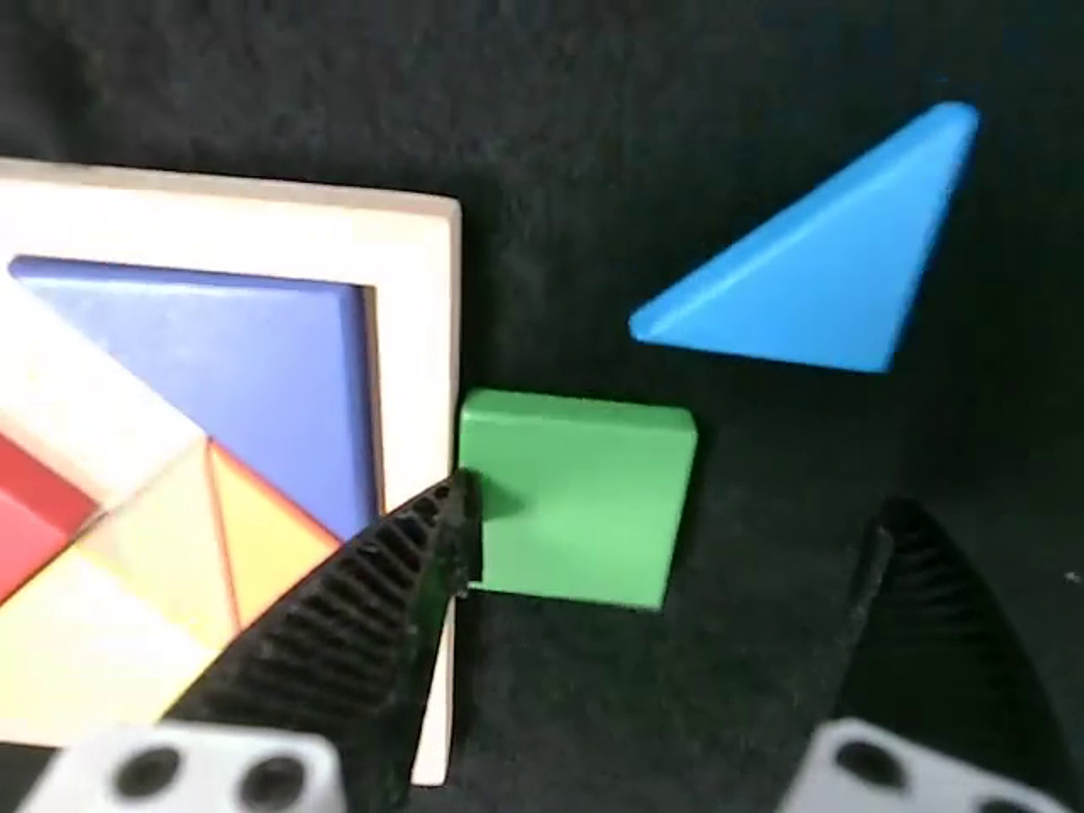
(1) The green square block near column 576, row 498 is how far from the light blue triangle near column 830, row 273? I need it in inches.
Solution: 2.0 in
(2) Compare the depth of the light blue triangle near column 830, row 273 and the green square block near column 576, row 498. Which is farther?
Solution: The green square block
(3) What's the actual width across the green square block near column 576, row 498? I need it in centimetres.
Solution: 3.2 cm
